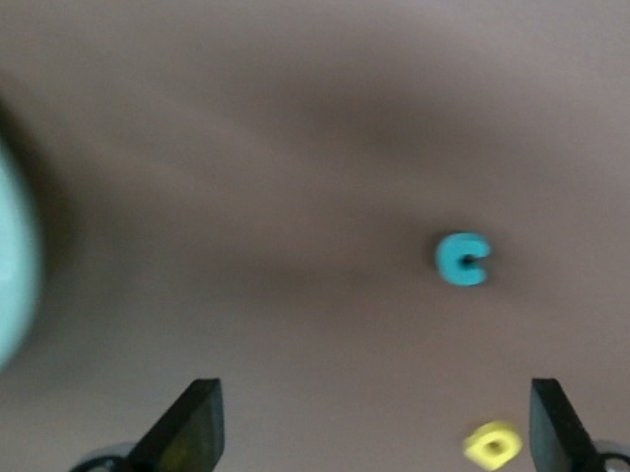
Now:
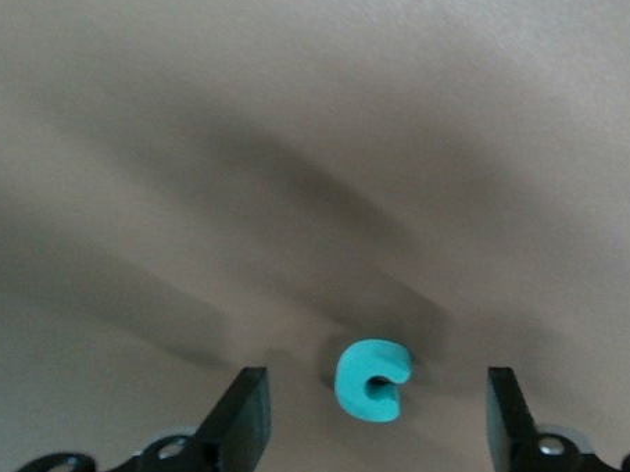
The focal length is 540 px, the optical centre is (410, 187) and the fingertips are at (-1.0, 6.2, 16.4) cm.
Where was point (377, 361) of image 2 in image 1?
[464, 246]
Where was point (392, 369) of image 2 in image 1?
[476, 250]
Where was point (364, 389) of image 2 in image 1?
[458, 264]
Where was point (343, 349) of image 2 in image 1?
[439, 240]
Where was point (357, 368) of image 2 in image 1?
[450, 252]
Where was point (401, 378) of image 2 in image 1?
[484, 254]
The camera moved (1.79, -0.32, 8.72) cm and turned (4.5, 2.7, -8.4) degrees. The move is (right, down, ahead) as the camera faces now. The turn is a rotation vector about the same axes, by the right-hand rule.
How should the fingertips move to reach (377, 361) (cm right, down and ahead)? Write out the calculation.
Same point in image 1: (464, 246)
Lens distortion: small
Corrected for the turn = (464, 246) rotated by (-4.5, -2.7, 8.4) degrees = (427, 294)
Shift in y = 294 - 361 = -67 px
Pixels from centre = 294 - 187 = 107 px
Depth = (focal length · move down - pixels from centre · move ahead) / shift = (540 · (-0.32) - 107 · 8.72) / (-67) = (-172.8 - 933.04) / (-67) = -1105.84 / (-67) = 16.5 cm
Right of the camera = (x - centre x) · depth / focal length = (377 - 410) · 16.5 / 540 = -1.0 cm
Down from the camera = (y - centre y) · depth / focal length = (361 - 187) · 16.5 / 540 = 5.3 cm
From the fingertips = (right, down, depth) - fingertips = (-1.0, 5.3, 16.5) - (-1.0, 6.2, 16.4) = (0.0, -0.9, 0.1) cm
If I closed now, would that point be between the fingertips? yes
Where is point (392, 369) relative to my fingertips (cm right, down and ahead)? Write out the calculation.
Same point in image 1: (476, 250)
Lens distortion: small
Corrected for the turn = (476, 250) rotated by (-4.5, -2.7, 8.4) degrees = (438, 300)
Shift in y = 300 - 369 = -69 px
Pixels from centre = 300 - 187 = 113 px
Depth = (focal length · move down - pixels from centre · move ahead) / shift = (540 · (-0.32) - 113 · 8.72) / (-69) = (-172.8 - 985.36) / (-69) = -1158.16 / (-69) = 16.8 cm
Right of the camera = (x - centre x) · depth / focal length = (392 - 410) · 16.8 / 540 = -0.6 cm
Down from the camera = (y - centre y) · depth / focal length = (369 - 187) · 16.8 / 540 = 5.7 cm
From the fingertips = (right, down, depth) - fingertips = (-0.6, 5.7, 16.8) - (-1.0, 6.2, 16.4) = (0.4, -0.5, 0.4) cm
If I closed now, would that point be between the fingertips? yes
